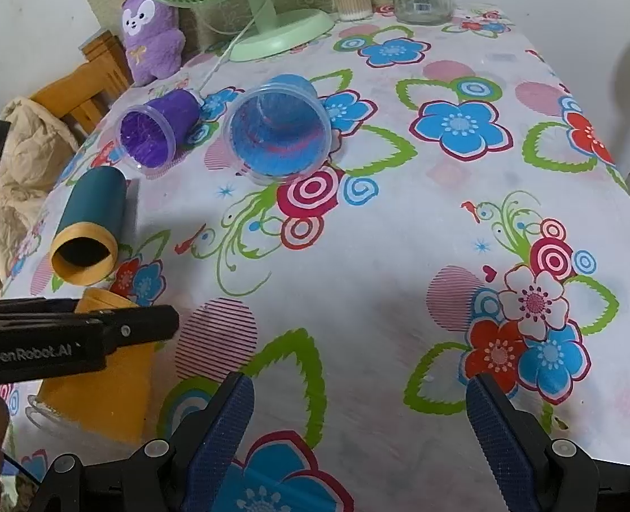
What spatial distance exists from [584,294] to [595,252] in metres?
0.032

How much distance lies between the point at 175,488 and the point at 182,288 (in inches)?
7.06

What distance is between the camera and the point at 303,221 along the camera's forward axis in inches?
9.06

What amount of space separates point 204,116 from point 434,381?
1.207 ft

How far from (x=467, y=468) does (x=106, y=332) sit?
170mm

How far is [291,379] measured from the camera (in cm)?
17.2

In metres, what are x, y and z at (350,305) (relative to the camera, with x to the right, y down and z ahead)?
(0.019, 0.027, 0.186)

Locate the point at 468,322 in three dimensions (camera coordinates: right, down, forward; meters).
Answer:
(0.077, 0.033, 0.161)

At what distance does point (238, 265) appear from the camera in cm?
22.6

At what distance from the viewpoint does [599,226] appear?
0.542 ft

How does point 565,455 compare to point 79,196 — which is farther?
point 79,196

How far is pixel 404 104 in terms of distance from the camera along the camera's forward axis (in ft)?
0.914

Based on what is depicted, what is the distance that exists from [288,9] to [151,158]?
402 mm

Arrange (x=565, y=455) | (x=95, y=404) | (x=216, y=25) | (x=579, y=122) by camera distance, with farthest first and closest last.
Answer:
(x=216, y=25) → (x=579, y=122) → (x=95, y=404) → (x=565, y=455)

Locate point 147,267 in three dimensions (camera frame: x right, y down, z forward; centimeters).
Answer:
(-13.4, 0.7, 25.5)

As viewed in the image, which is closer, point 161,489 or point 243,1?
point 161,489

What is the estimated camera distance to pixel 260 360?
18.3 centimetres

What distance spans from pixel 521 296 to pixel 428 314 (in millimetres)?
53

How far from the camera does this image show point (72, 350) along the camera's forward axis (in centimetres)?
10.3

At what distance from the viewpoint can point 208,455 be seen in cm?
7.7

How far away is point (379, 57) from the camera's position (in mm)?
347

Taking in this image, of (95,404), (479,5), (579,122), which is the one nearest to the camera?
(95,404)
